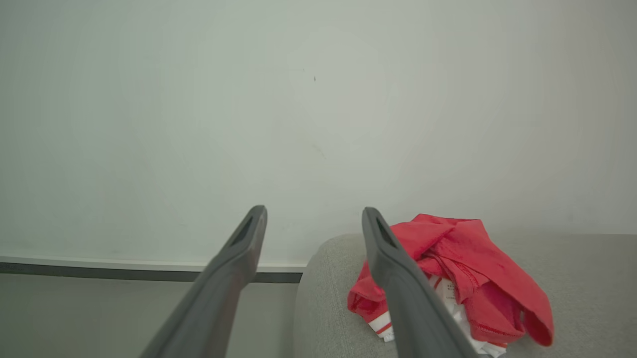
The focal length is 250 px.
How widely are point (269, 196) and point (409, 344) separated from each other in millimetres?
596

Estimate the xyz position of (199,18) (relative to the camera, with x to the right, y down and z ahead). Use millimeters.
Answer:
(-236, -360, 469)

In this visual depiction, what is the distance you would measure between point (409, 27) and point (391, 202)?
0.41 meters

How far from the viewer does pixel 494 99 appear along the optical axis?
0.58 metres

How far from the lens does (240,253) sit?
81 millimetres

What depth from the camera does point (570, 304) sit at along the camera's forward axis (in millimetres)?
270

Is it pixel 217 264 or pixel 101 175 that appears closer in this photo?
pixel 217 264

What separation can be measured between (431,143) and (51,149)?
0.91 metres

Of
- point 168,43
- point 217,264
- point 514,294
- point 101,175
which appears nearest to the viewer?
point 217,264

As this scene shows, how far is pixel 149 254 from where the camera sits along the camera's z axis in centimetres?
67.1

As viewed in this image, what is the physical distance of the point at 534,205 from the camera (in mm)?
719

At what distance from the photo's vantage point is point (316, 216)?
67.5cm

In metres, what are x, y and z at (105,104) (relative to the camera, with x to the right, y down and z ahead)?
(-0.463, -0.207, 0.512)

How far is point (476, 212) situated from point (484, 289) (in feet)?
1.94

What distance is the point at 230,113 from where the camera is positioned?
0.55m

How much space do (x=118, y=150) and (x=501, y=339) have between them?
2.478ft

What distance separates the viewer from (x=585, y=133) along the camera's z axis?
0.64 m

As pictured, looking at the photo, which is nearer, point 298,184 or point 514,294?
point 514,294

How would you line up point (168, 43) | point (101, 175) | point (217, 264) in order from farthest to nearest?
point (101, 175) > point (168, 43) > point (217, 264)

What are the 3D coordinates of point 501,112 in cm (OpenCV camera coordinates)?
(46.0, -21.8, 59.6)

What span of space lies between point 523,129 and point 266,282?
0.83 meters

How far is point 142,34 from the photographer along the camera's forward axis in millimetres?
470

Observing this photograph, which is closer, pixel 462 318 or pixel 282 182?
pixel 462 318
